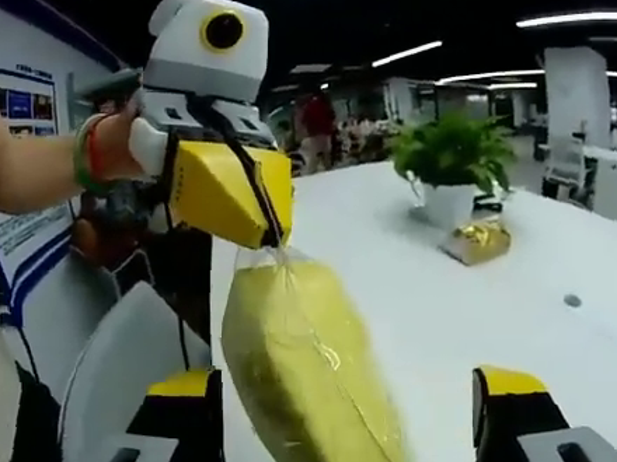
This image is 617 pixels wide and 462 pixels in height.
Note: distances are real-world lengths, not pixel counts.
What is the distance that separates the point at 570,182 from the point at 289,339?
11.439ft

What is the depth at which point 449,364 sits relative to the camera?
0.34 meters

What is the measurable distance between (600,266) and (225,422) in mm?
785

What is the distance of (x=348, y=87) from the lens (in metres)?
5.36

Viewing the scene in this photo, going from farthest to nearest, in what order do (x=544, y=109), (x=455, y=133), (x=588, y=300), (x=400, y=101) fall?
1. (x=400, y=101)
2. (x=544, y=109)
3. (x=455, y=133)
4. (x=588, y=300)

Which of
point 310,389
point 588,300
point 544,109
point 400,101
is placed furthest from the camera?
point 400,101

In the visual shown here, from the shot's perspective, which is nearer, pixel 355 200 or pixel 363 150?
pixel 355 200

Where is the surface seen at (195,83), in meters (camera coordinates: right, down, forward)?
(-0.068, -0.086, 0.150)

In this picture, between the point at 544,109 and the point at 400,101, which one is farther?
the point at 400,101

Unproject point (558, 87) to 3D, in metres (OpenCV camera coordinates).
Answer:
(4.040, -2.516, 3.168)

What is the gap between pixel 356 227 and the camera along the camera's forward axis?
2.915 feet

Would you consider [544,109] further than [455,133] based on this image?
Yes

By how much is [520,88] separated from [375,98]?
282.9cm

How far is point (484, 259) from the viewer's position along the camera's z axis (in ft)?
1.83

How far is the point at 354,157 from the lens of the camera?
17.590ft

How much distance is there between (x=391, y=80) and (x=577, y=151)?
3.84 m

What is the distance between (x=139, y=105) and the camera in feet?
0.42

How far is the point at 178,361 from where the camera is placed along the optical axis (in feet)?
1.26

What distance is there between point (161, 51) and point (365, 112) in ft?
19.38

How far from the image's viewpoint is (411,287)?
534 millimetres

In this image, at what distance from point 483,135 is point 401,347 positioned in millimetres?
570

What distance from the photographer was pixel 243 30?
143mm

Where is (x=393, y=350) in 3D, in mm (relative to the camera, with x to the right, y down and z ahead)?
(120, 174, 392)
